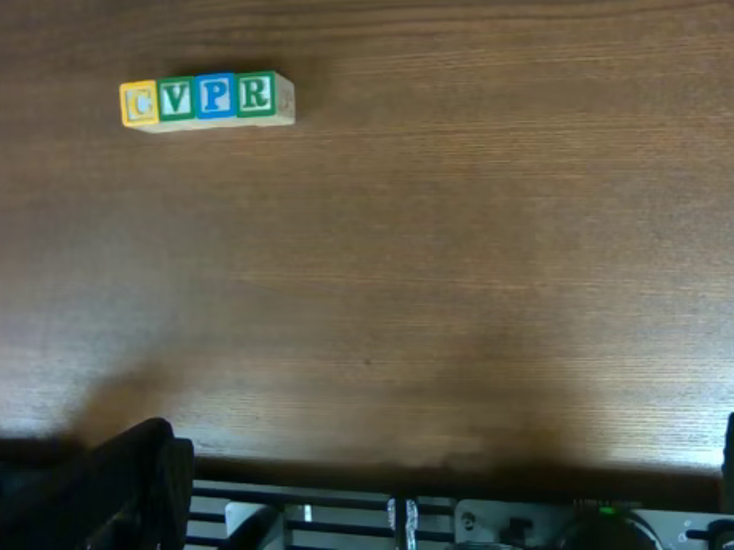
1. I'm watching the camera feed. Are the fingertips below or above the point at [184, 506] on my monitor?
The fingertips appear above the point at [184, 506] in the image.
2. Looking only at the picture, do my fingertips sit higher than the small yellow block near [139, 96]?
No.
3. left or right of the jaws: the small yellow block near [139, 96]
From what I can see, left.
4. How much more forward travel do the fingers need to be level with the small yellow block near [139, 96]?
Around 30.9 centimeters to go.
